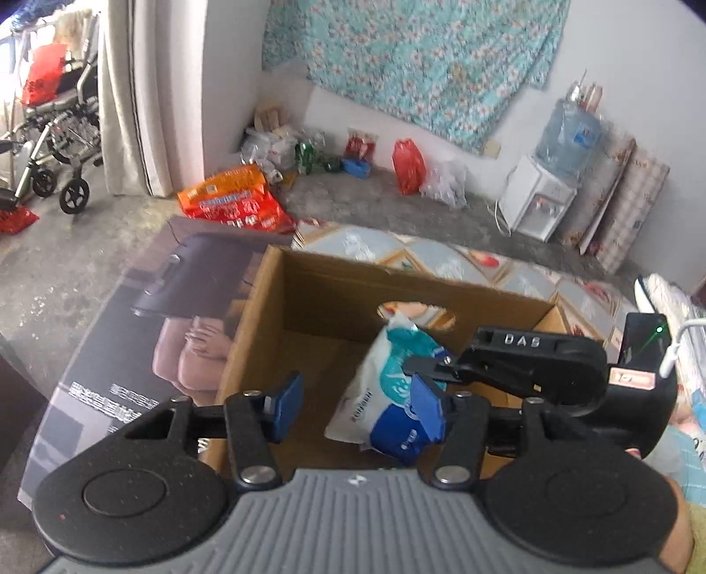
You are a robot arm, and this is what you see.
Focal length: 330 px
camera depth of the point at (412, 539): 44 millimeters.
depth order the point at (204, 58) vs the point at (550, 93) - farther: The point at (550, 93).
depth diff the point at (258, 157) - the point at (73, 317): 616 millimeters.
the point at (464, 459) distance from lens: 64 millimeters.
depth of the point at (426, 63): 1281 millimeters.
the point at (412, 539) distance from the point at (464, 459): 26 millimeters.
